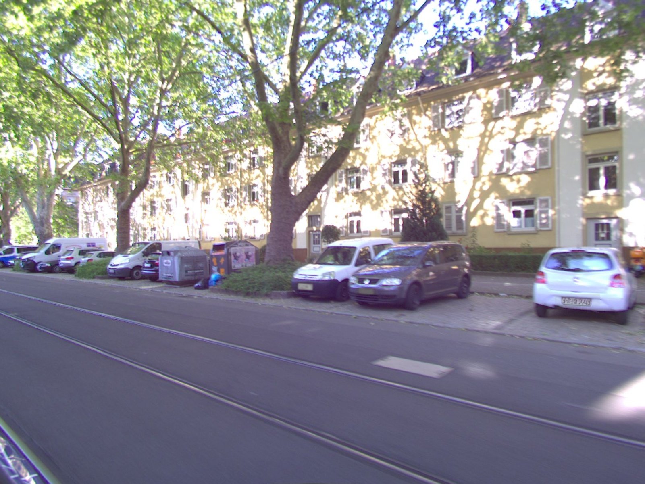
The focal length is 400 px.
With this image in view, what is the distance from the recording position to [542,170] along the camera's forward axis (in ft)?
64.9

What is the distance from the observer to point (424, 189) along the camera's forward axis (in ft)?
67.8

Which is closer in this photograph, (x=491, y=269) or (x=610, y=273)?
(x=610, y=273)

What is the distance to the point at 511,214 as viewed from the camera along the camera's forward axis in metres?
20.8

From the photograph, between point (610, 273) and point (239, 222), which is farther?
point (239, 222)

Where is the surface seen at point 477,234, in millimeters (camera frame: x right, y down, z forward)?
(7746, -336, 20289)

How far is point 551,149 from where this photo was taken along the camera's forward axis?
1953 centimetres

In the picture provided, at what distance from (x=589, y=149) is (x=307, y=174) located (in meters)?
17.2

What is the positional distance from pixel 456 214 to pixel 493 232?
7.14 feet

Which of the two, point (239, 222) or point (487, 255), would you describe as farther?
point (239, 222)

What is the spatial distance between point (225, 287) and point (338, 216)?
15.1 meters

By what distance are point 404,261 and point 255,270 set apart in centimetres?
592

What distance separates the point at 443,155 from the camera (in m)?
23.0

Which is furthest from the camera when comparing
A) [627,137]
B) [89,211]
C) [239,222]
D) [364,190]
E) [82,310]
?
[89,211]

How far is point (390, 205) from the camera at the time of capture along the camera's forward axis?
2515 centimetres

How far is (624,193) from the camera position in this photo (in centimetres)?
1763

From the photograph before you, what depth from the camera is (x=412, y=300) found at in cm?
959

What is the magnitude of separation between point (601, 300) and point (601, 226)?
13.0 meters

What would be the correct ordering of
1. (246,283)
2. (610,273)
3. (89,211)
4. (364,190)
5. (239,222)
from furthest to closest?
(89,211) → (239,222) → (364,190) → (246,283) → (610,273)

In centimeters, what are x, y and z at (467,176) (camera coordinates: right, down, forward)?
(792, -345, 2211)

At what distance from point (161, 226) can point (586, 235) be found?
38.5 m

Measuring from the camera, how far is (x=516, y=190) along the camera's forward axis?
2050 cm

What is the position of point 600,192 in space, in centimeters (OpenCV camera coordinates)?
(1241, -216, 1814)
